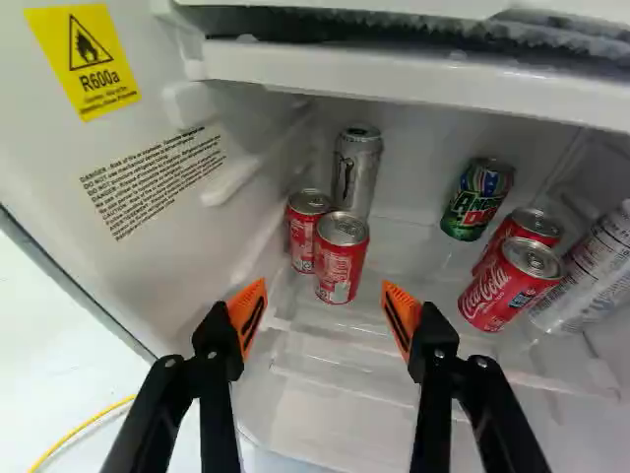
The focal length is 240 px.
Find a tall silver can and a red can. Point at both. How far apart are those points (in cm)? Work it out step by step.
Tall silver can: at (356, 172), depth ≈ 31.0 cm
Red can: at (340, 258), depth ≈ 24.1 cm
Gap across the image ≈ 11.3 cm
Depth gap = 31.0 - 24.1 = 6.9 cm
Total distance = √(gap across the image² + depth gap²) = √(11.3² + 6.9²) = 13.2 cm
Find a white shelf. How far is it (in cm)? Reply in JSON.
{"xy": [412, 80], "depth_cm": 10.4}
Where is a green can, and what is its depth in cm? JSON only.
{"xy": [475, 201], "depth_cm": 34.1}
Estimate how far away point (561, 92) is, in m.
0.094
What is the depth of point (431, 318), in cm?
13.0
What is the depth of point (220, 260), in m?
0.188
